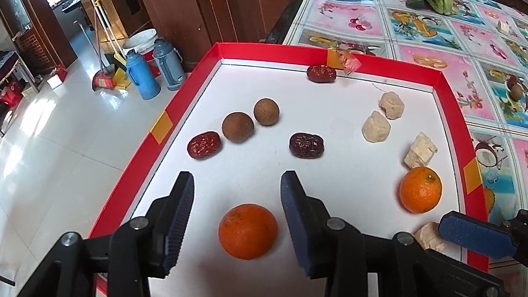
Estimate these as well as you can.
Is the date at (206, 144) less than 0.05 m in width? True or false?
true
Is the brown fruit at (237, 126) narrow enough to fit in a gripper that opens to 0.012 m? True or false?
false
